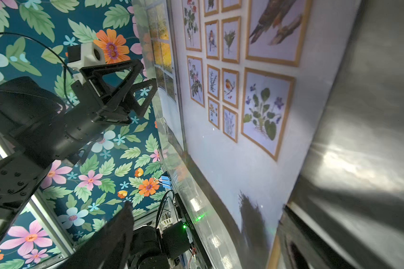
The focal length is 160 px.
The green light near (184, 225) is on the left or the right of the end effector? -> left
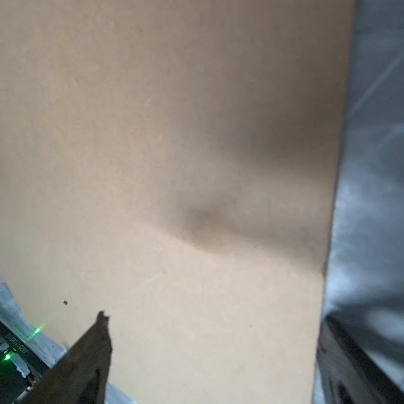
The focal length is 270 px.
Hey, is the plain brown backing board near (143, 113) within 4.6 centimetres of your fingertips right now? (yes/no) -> no
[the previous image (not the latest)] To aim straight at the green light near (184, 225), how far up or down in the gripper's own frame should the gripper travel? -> down 30.8 centimetres
